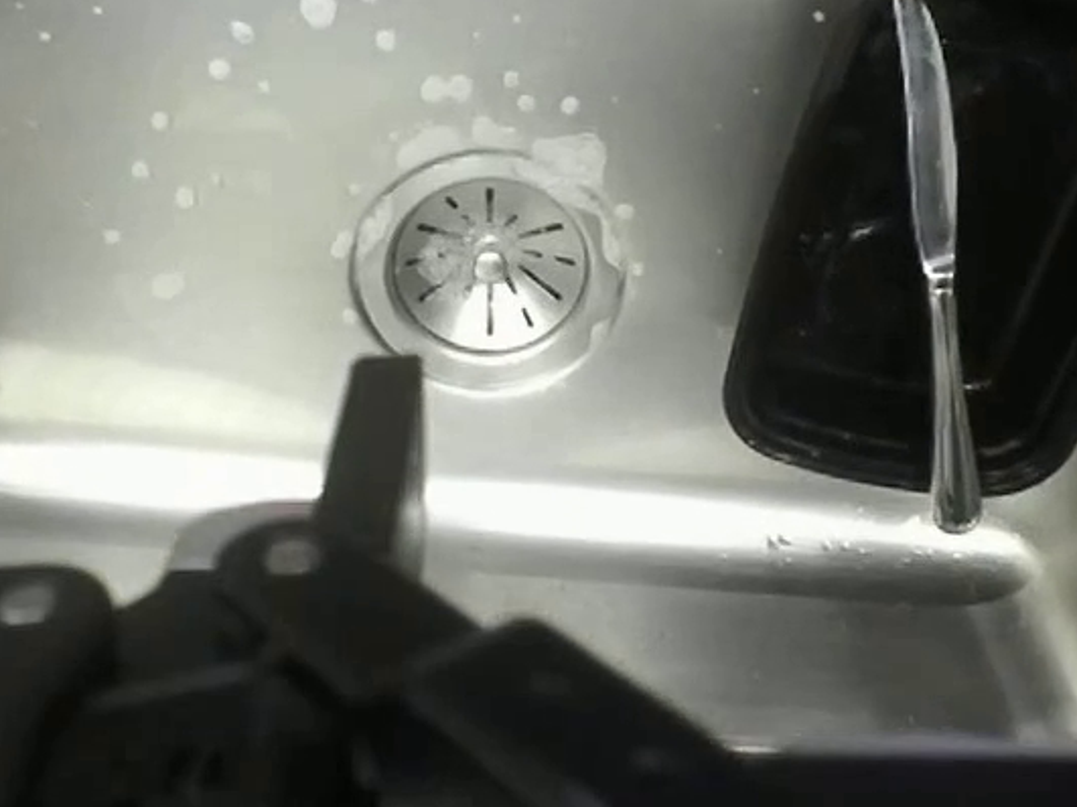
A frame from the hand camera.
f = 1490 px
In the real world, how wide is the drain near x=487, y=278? roughly 10.8 centimetres
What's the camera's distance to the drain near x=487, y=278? Its depth is about 63.9 centimetres.
